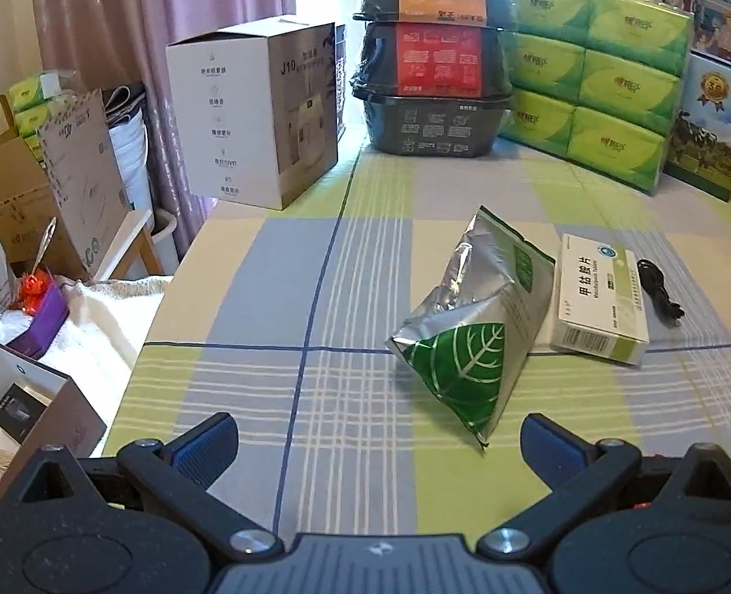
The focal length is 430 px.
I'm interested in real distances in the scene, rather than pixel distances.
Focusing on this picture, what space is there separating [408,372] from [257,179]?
26.3 cm

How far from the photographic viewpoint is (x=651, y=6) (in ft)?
1.141

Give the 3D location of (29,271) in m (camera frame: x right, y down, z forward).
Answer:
(-0.764, -0.064, 0.771)

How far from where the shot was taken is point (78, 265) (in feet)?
2.849

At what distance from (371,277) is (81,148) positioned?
37.72 inches

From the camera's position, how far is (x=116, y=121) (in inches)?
42.49

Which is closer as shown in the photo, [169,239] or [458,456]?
[458,456]

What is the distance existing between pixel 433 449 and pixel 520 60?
21.07 inches

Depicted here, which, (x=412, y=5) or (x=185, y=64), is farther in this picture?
(x=412, y=5)

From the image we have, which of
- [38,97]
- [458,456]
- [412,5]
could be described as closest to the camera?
[458,456]

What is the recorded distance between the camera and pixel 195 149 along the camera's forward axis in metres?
0.431

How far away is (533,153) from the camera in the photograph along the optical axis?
1.846ft

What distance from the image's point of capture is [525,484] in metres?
0.214

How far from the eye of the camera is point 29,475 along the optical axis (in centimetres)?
6.6

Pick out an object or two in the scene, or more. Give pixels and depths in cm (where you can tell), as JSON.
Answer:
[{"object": "silver-green pouch", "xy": [476, 319], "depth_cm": 25.3}, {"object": "black cable", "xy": [660, 291]}, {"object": "medicine box", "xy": [601, 299], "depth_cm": 29.1}]

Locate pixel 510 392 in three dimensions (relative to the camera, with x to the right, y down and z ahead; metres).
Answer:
(0.092, 0.060, 0.260)

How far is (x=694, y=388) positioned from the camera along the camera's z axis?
0.827ft

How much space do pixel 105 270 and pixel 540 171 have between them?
995mm
